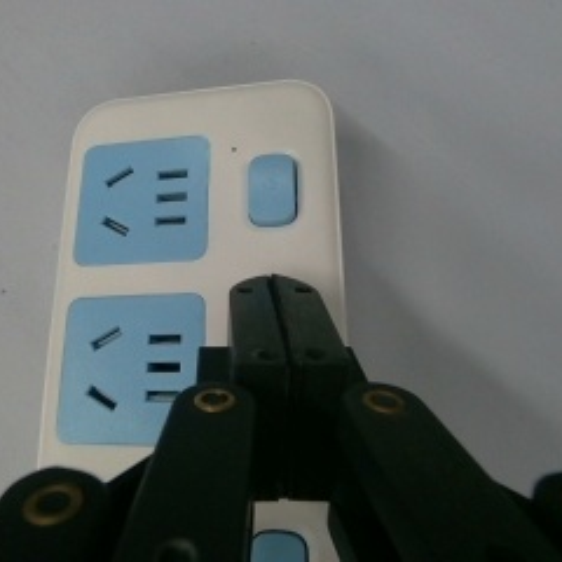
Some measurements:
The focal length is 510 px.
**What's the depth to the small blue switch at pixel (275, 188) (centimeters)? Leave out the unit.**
12.0

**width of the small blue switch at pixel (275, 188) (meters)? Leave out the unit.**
0.011

